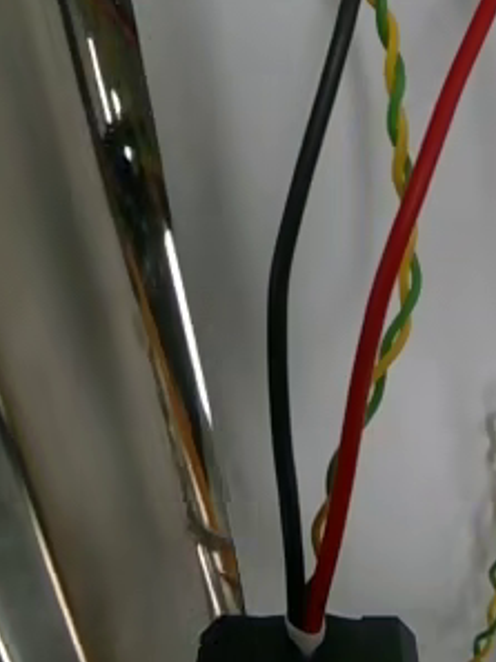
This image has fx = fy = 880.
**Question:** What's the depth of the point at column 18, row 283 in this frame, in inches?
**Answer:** 3.8 in

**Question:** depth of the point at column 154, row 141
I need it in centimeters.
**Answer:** 11.0 cm

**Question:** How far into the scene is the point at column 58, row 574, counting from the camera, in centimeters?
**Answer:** 10.8 cm

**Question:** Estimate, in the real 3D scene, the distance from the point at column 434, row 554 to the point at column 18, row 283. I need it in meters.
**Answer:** 0.078 m

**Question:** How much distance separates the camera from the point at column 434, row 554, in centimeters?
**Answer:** 13.7 cm

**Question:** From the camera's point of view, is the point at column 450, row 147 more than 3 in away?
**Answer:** Yes

